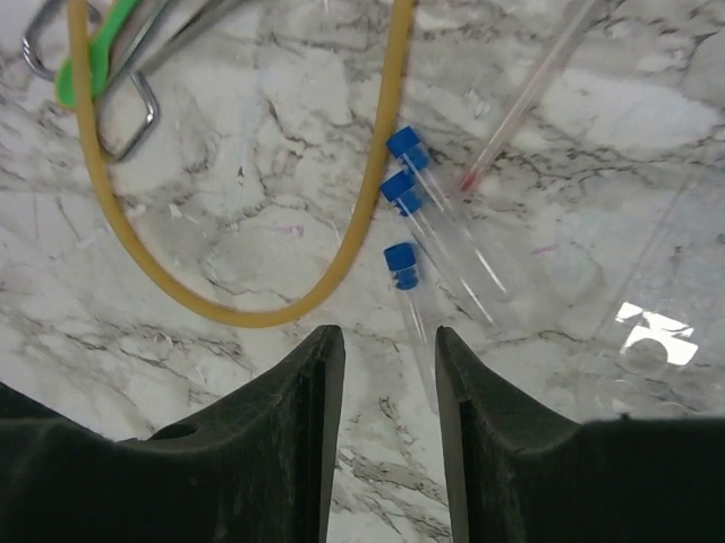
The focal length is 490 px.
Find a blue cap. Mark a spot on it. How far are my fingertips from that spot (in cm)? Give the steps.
Where the fingertips would meet: at (387, 337), depth ≈ 14.9 cm
Blue cap: at (403, 144), depth ≈ 19.8 cm
Ahead = object depth - fingertip depth = 19.8 - 14.9 = 4.9 cm
Right of the fingertips ≈ 0.5 cm
Down from the fingertips ≈ -7.1 cm
Distance = sqrt(ahead^2 + right^2 + down^2) = sqrt(4.9^2 + 0.5^2 + (-7.1)^2) = 8.6 cm
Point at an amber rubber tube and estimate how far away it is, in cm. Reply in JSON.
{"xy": [247, 319], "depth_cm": 25.8}
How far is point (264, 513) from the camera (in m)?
0.074
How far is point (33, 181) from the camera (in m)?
0.271
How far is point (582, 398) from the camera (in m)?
0.221
